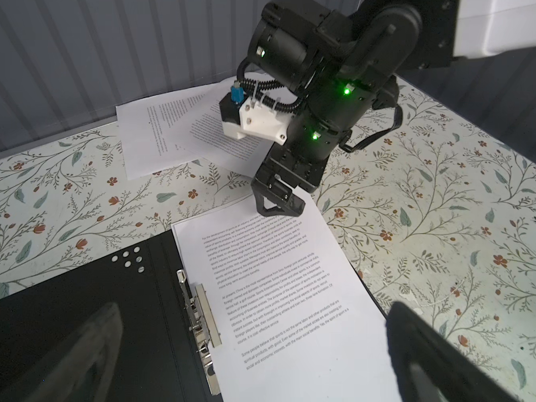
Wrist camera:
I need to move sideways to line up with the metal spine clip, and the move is 2.3 inches left.
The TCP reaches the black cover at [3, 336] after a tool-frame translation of 11.5 inches left, 8.8 inches down and 5.5 inches forward.
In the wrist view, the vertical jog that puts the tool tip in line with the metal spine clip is 8.8 inches down.
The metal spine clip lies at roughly 12.8 inches from the camera.
